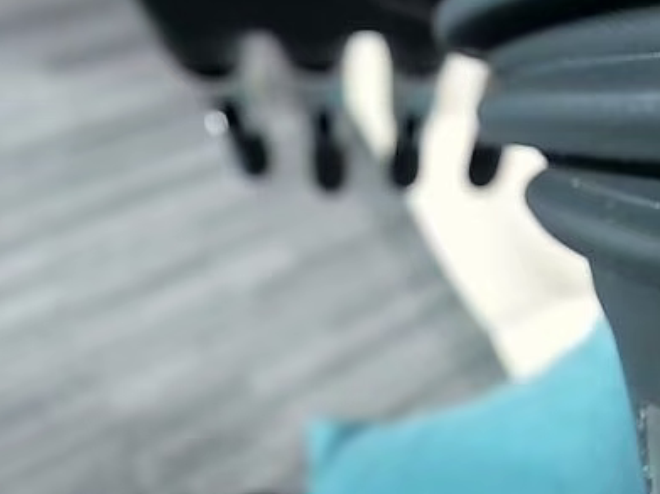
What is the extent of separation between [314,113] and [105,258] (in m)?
0.578

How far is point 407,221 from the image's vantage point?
2.353ft

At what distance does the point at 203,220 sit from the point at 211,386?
0.213 meters

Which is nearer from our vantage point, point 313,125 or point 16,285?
point 313,125

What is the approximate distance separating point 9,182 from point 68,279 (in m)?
0.148

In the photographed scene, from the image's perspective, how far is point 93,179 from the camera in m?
0.710

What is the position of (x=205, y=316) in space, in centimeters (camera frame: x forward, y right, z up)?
(64.6, -14.6, -8.3)

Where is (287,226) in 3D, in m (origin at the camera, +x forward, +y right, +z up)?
(0.701, -0.053, 0.026)

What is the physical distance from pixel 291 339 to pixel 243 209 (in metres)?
0.184

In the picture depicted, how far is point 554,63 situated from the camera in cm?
6.7

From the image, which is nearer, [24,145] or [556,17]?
[556,17]

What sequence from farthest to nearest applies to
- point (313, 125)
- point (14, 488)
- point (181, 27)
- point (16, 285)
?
point (16, 285), point (14, 488), point (313, 125), point (181, 27)

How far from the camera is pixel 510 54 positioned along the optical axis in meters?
0.072

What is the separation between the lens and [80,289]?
25.67 inches

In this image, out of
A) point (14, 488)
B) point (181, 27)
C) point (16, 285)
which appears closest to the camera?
point (181, 27)

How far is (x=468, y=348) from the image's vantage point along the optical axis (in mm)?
654

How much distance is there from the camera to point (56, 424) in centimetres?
59.1

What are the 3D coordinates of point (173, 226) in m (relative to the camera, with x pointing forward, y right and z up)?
(0.690, -0.193, 0.024)

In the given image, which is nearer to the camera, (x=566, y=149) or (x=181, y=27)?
(x=566, y=149)

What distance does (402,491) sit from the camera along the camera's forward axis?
1.385 ft

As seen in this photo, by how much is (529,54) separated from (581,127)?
1.4 cm

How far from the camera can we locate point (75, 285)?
653 millimetres

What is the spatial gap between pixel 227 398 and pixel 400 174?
47.5cm
